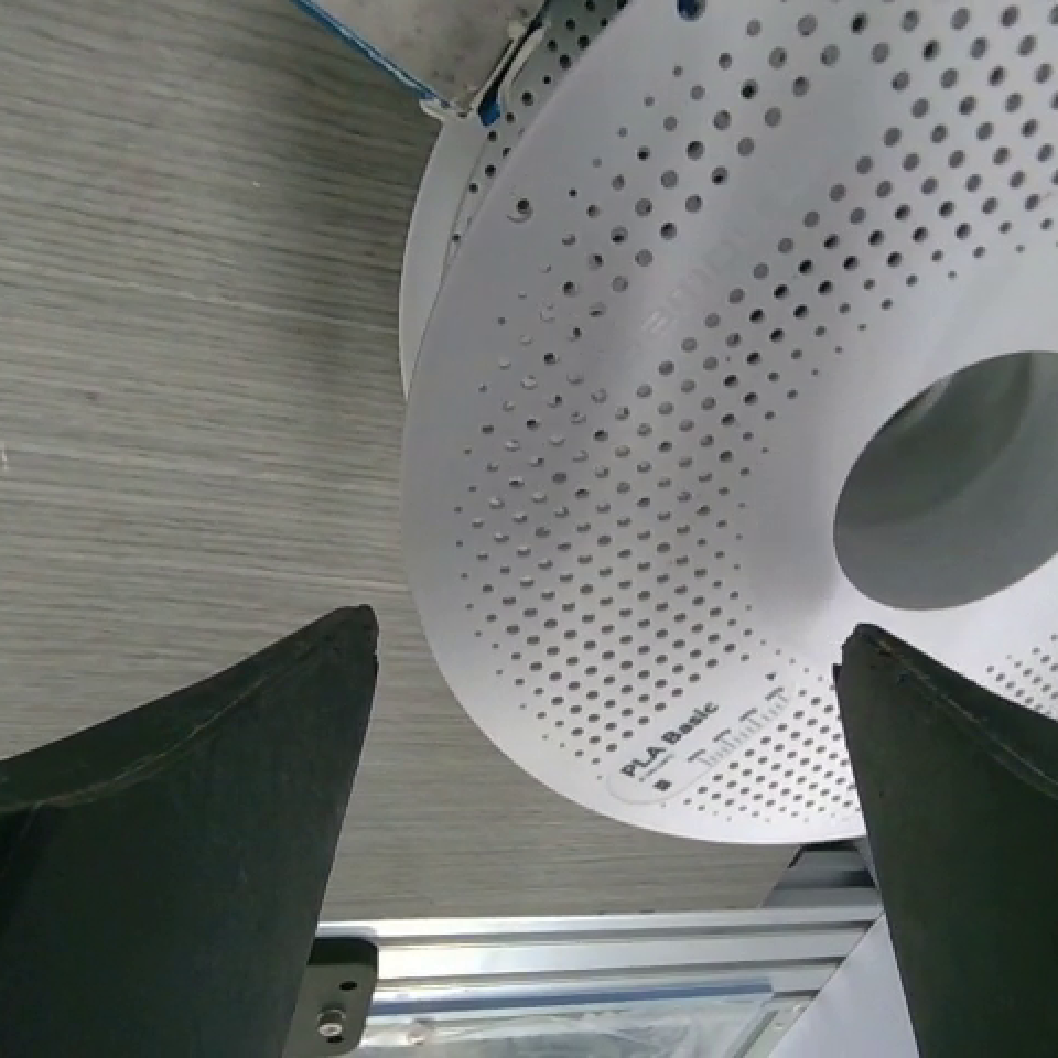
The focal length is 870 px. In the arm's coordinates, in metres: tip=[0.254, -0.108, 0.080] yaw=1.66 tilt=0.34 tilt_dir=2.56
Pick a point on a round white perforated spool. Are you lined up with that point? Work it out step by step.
Round white perforated spool: at (770, 219)
Where the gripper would land: (601, 630)
Gap right in the image ≈ 0.022 m
Gap up in the image ≈ 0.068 m
Image right, in the arm's axes = (cos(yaw), sin(yaw)) = (cos(1.66), sin(1.66)) = (-0.089, 0.996)
Image up, in the arm's axes = (-sin(yaw), cos(yaw)) = (-0.996, -0.089)
Move = gap right * image right + gap up * image up = 0.022 * (-0.089, 0.996) + 0.068 * (-0.996, -0.089) = (-0.070, 0.016) m
Target = tip + move = (0.254, -0.108) + (-0.070, 0.016) = (0.184, -0.092) m
Length of the move = sqrt((-0.070)^2 + 0.016^2) = 0.072 m
Lined up (within 0.02 m)? 0.072 >= 0.02, so no
